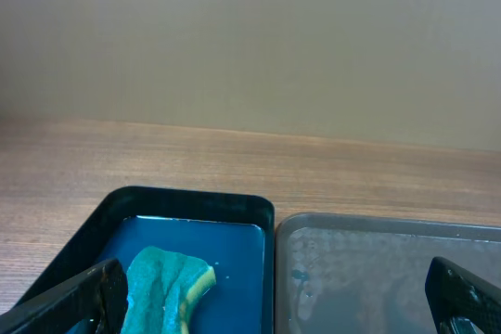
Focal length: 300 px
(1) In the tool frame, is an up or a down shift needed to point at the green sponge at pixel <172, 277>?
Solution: down
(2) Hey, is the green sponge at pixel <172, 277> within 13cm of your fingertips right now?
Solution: no
